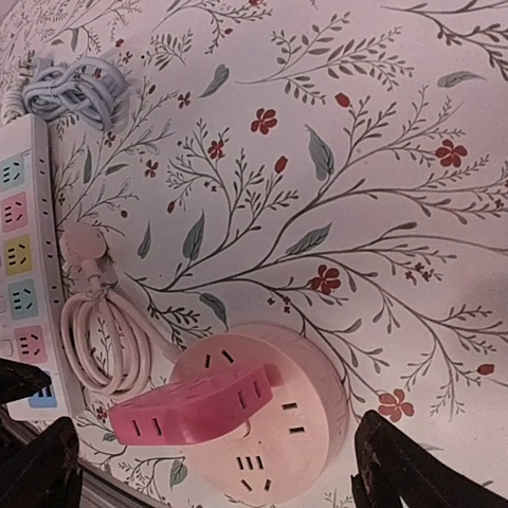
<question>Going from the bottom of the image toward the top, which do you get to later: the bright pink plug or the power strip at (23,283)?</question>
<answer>the power strip</answer>
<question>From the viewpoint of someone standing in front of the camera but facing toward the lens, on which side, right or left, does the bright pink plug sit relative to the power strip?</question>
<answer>left</answer>
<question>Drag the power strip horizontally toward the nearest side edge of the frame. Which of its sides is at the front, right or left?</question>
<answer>left</answer>
